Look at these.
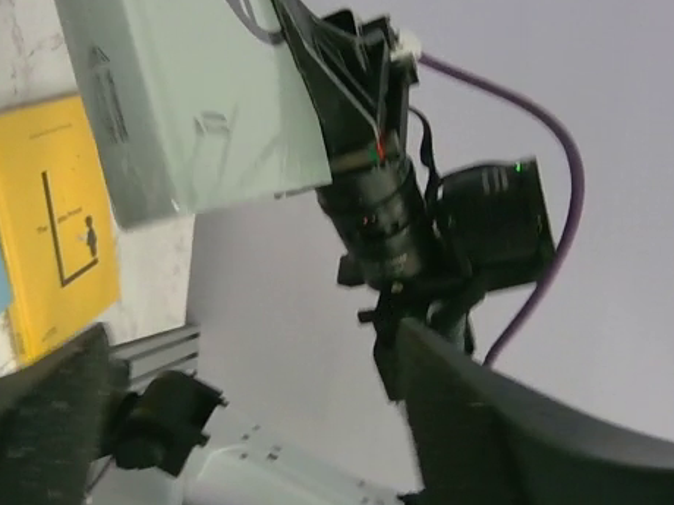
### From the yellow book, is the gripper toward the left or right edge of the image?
right

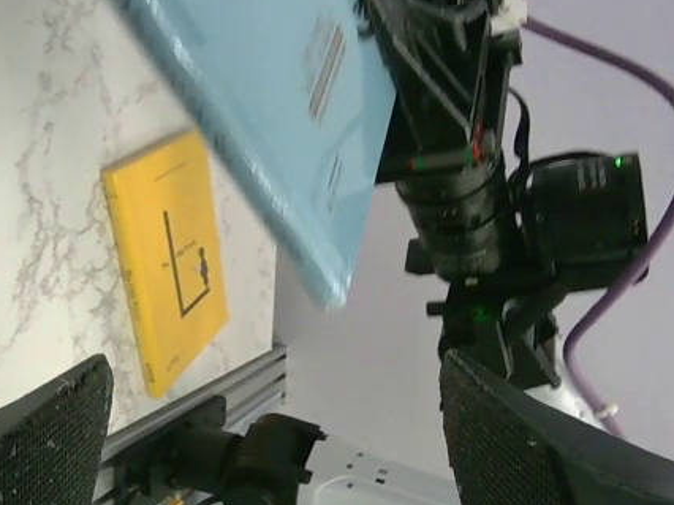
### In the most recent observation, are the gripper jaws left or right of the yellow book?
right

